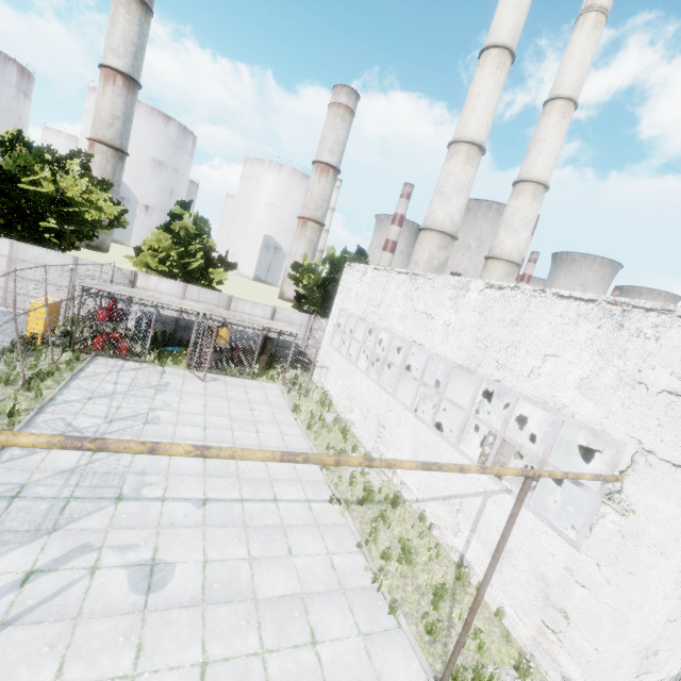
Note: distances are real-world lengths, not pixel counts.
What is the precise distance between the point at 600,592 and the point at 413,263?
70.5 feet

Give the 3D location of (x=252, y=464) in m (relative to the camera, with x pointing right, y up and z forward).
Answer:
(-2.95, -4.16, 11.43)

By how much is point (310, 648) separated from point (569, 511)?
1239 cm

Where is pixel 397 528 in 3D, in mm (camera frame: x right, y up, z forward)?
(1694, -5589, 10133)

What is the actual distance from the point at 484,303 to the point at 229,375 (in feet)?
45.7

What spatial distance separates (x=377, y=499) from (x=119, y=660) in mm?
7407

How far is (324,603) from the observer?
7.28 metres

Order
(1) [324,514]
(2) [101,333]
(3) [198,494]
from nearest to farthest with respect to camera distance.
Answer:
(3) [198,494]
(1) [324,514]
(2) [101,333]

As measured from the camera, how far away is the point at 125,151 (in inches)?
2211

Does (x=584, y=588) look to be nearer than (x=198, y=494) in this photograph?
Yes

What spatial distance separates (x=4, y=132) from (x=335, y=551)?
96.9 ft

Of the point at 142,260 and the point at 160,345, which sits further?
the point at 142,260

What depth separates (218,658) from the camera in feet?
18.9

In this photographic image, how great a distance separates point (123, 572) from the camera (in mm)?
6633

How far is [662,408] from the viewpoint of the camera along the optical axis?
6.33m

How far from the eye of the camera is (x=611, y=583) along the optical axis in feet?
21.2

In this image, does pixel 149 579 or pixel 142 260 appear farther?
pixel 142 260

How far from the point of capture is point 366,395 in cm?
1603

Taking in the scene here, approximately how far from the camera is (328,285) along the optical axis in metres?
27.7

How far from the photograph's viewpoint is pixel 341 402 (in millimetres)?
18281

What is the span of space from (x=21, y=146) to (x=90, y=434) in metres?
20.8

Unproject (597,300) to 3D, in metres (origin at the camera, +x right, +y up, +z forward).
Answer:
(5.83, 0.91, 7.73)

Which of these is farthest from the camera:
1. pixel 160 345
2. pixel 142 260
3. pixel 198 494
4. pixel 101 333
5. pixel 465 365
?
pixel 142 260
